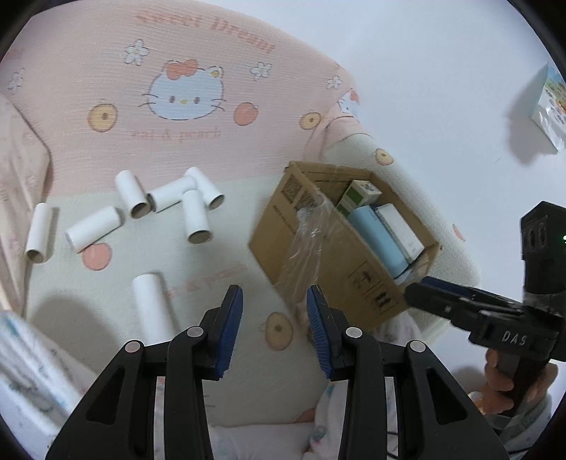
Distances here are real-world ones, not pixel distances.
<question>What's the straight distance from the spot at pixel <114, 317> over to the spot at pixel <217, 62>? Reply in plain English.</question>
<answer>~52.9cm</answer>
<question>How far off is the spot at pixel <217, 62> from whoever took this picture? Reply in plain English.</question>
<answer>Around 36.0cm.</answer>
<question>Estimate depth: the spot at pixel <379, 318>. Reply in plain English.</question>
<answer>About 22.9cm.</answer>
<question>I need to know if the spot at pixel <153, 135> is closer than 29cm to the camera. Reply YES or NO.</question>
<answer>NO.</answer>
